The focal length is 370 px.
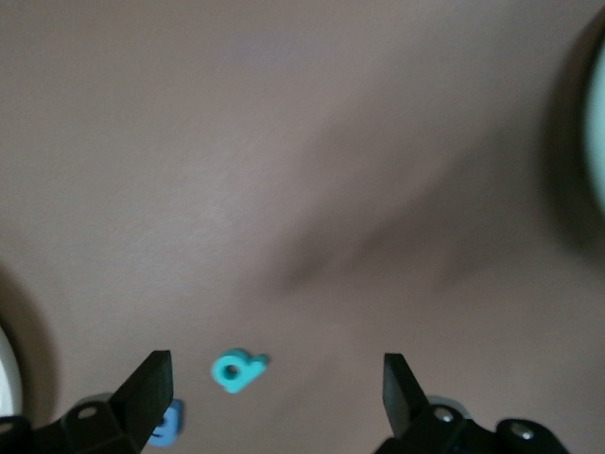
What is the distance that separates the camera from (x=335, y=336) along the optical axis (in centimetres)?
23.4

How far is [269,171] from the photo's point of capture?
218 mm

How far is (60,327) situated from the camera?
0.25 meters

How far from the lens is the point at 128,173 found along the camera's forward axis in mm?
225

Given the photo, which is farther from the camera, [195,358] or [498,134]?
[195,358]

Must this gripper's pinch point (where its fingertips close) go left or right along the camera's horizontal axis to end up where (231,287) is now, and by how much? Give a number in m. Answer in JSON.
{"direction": "left", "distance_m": 0.036}

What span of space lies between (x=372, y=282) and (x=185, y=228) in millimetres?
121

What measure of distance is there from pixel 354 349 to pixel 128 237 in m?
0.16

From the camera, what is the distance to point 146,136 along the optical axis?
220 mm

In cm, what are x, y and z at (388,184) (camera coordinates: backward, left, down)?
(-21.3, -4.9, -2.5)

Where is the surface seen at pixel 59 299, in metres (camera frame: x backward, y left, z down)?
(-0.246, 0.167, 0.048)

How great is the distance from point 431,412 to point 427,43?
182 millimetres

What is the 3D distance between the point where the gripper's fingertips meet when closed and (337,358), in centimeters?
8.4

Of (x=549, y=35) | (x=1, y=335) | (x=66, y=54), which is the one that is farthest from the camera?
(x=1, y=335)

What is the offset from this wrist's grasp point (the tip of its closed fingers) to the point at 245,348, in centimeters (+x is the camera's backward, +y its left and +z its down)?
(-7.7, 2.9, 1.9)

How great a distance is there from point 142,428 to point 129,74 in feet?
0.62

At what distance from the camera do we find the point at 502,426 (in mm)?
99

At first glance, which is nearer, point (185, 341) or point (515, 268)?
point (515, 268)

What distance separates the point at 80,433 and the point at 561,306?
0.810 feet

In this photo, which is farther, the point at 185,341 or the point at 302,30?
the point at 185,341

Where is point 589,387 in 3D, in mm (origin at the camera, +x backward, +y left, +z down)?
(-227, -178, 99)

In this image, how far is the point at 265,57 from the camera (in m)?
0.21

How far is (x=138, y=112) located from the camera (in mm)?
218

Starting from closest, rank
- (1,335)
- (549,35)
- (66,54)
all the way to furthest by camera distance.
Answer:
(549,35), (66,54), (1,335)

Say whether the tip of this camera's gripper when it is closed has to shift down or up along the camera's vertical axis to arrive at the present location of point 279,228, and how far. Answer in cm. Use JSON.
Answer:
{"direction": "up", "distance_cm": 6.0}

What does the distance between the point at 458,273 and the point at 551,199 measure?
67mm

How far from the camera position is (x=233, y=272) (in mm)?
232
